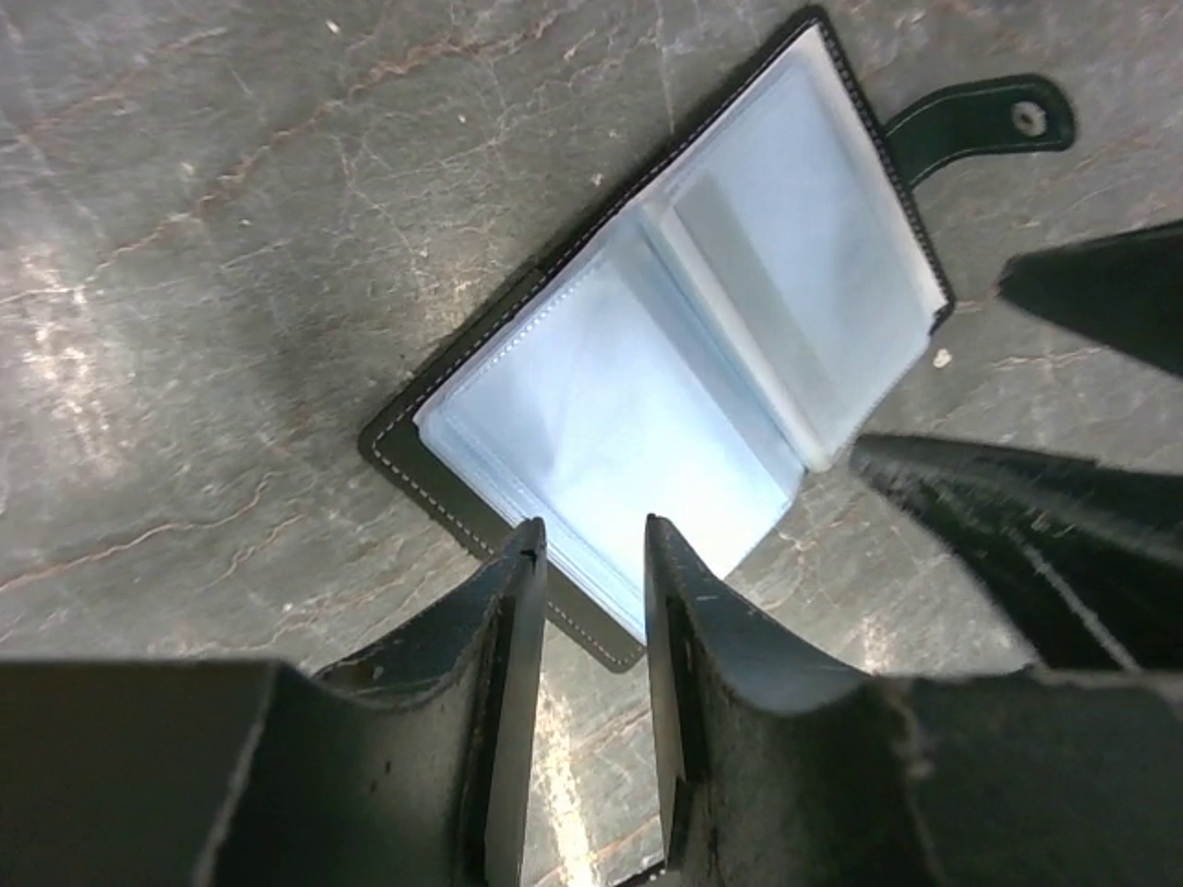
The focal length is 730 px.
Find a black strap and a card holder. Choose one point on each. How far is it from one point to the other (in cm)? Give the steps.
Black strap: pixel (1008, 115), depth ≈ 18.0 cm
Card holder: pixel (695, 352), depth ≈ 18.7 cm
Gap across the image ≈ 9.8 cm
Depth gap = 18.7 - 18.0 = 0.7 cm
Total distance = sqrt(gap across the image^2 + depth gap^2) = sqrt(9.8^2 + 0.7^2) = 9.8 cm
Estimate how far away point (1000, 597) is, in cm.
15.8
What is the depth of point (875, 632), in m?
0.261
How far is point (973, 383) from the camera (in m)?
0.249
